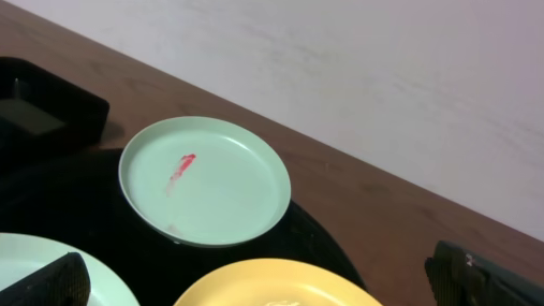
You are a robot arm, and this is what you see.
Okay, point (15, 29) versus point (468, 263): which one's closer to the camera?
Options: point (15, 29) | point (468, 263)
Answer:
point (468, 263)
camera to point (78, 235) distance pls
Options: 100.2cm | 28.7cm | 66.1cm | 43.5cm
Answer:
28.7cm
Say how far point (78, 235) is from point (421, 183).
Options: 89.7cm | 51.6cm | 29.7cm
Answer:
51.6cm
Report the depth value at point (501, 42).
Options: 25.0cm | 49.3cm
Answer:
49.3cm
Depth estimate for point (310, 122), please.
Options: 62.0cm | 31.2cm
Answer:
62.0cm
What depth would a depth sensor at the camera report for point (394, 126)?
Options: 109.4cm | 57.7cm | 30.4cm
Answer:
57.7cm
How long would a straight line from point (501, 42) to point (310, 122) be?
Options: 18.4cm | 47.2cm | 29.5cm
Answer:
29.5cm
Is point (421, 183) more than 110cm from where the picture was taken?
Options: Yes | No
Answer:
No
